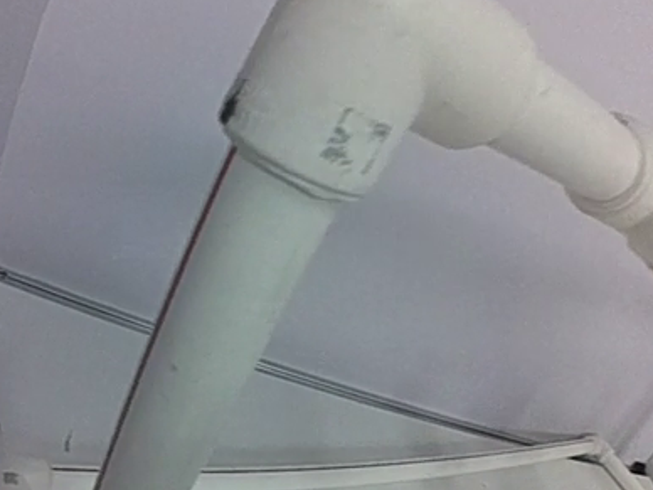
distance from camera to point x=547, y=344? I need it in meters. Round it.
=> 0.77 m
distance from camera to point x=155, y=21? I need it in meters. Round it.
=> 0.52 m
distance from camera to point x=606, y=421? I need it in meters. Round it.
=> 0.86 m
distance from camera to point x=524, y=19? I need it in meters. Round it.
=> 0.56 m
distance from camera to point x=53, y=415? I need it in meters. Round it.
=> 0.45 m
